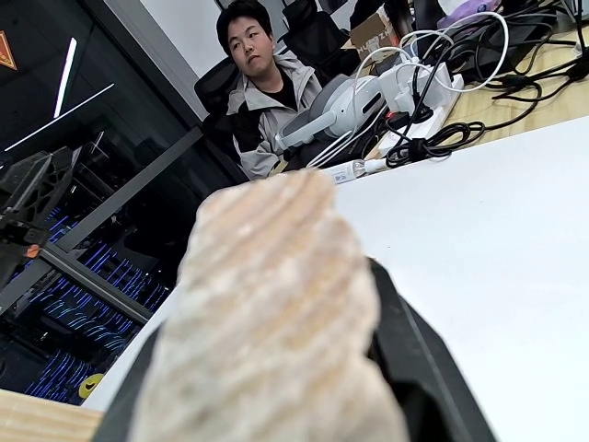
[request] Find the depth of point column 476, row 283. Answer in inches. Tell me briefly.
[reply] Relative to the camera, point column 476, row 283 sits at a depth of 10.1 in.
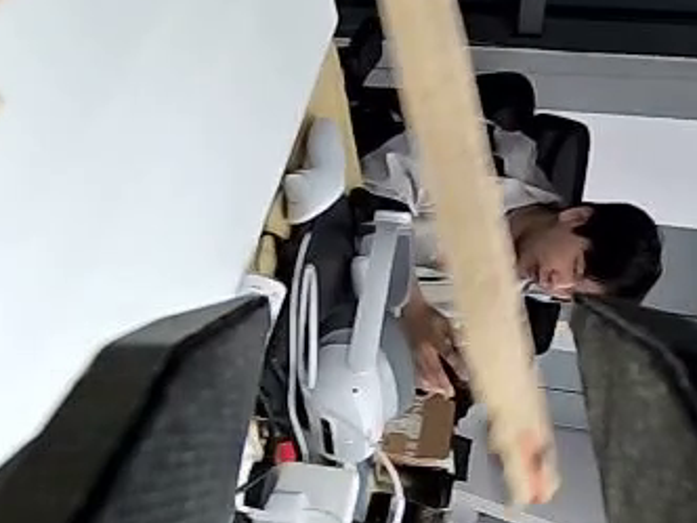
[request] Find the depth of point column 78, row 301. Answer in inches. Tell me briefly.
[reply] Relative to the camera, point column 78, row 301 sits at a depth of 13.9 in.
